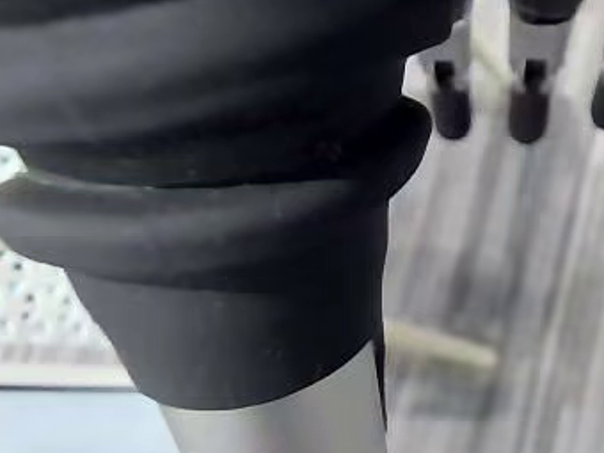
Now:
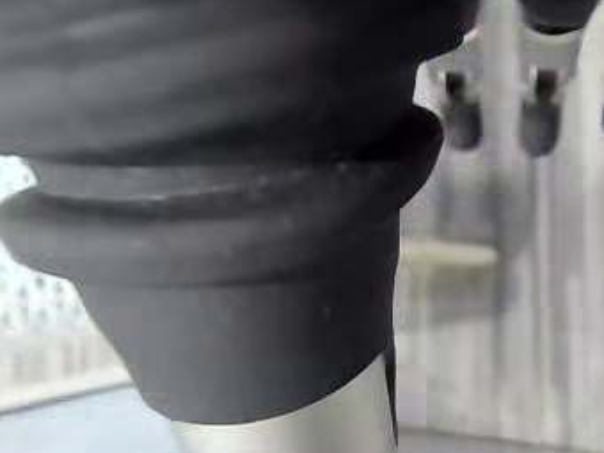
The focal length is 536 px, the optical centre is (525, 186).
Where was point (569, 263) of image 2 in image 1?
[568, 389]
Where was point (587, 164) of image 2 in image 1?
out of view
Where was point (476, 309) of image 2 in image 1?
[461, 408]
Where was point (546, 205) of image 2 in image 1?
[559, 323]
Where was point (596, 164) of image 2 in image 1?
out of view
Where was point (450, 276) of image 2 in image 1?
[443, 367]
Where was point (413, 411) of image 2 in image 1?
out of view
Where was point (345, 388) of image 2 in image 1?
on the gripper
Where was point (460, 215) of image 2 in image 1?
[471, 309]
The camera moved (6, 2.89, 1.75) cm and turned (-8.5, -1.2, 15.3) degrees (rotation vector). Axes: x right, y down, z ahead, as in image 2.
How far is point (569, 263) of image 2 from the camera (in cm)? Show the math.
In image 1: (568, 389)
Lens distortion: small
Without the rotation = (568, 389) rotated by (8.5, 1.2, -15.3) degrees = (617, 285)
Parallax in x = 617 - 569 = 48 px
Pixels from centre = 617 - 525 = 92 px
Depth = (focal length * move right - pixels from centre * move ahead) / parallax = (536 * 6 - 92 * 1.75) / 48 = (3216 - 161) / 48 = 3055 / 48 = 63.6 cm
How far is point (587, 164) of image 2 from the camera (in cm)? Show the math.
In image 1: out of view, so can't triangulate
Depth by eye ~ 63.1 cm
